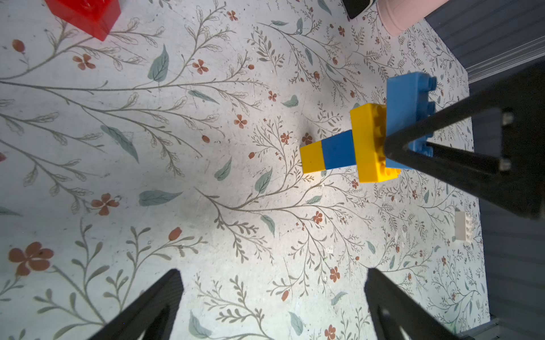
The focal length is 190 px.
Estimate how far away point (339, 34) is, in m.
0.312
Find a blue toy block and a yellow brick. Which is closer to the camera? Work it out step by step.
Blue toy block: pixel (337, 145), depth ≈ 18.3 cm
Yellow brick: pixel (368, 116), depth ≈ 14.2 cm
Comparison: 14.2 < 18.3
Answer: yellow brick
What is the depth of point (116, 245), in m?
0.144
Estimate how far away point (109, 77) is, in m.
0.153
